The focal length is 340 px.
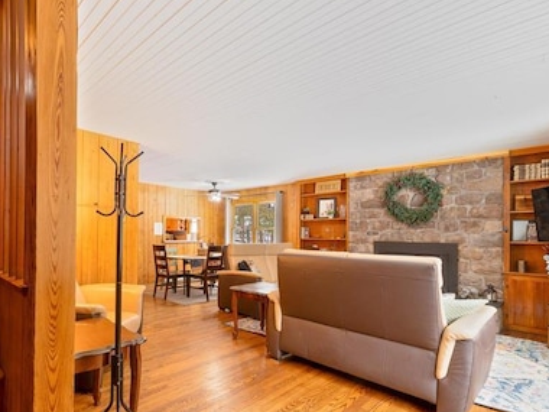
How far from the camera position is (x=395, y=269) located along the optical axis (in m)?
2.53

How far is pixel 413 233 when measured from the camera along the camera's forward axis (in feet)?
20.1

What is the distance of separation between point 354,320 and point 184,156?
3725mm

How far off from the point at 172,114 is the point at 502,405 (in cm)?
372

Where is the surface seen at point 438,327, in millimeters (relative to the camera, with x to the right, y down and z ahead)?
(1041, 826, 2419)

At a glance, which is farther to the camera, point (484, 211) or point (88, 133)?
point (484, 211)

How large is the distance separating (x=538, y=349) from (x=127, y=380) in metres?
4.34

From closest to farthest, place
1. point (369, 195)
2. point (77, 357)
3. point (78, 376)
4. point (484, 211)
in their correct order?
1. point (77, 357)
2. point (78, 376)
3. point (484, 211)
4. point (369, 195)

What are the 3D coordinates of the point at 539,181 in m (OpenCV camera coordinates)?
(3.37, -0.25, 5.33)

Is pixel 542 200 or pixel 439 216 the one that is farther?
pixel 439 216

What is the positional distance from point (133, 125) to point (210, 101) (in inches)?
45.2

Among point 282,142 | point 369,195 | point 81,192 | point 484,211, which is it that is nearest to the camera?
point 81,192

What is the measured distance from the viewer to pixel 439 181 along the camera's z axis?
6.01 meters

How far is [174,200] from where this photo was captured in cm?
881

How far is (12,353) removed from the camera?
40.8 inches

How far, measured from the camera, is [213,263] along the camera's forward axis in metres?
6.18

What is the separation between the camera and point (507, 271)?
5315mm

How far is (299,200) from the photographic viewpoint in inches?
298

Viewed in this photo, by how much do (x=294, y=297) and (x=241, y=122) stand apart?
1.99m

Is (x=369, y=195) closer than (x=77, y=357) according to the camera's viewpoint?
No

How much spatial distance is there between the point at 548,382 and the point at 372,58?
300 centimetres

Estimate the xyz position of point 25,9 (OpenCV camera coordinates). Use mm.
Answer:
(-851, -665, 1066)

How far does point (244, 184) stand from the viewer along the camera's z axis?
26.4 feet
